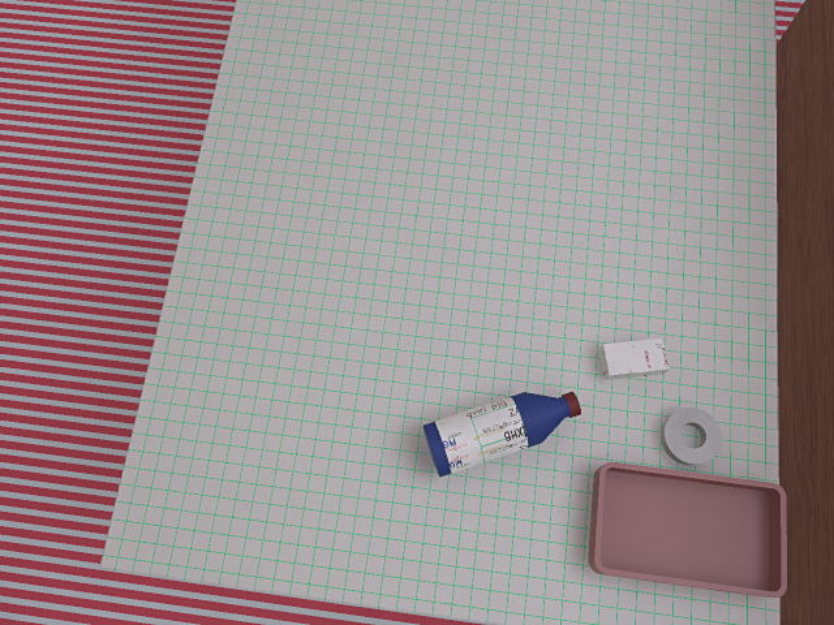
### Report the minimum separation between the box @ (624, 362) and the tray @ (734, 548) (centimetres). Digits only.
10.8

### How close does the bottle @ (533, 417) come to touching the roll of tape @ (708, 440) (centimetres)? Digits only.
10.6

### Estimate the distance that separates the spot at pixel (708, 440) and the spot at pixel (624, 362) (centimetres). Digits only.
13.6

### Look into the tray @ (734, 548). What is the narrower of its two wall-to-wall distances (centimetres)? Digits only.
11.5

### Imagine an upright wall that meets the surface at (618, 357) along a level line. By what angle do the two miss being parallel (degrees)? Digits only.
90

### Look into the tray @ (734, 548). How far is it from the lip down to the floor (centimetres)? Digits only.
3.2

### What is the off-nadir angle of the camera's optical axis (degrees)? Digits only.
18

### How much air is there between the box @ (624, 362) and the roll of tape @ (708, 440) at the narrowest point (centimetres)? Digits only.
5.0

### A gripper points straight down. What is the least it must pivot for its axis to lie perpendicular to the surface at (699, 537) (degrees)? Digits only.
0

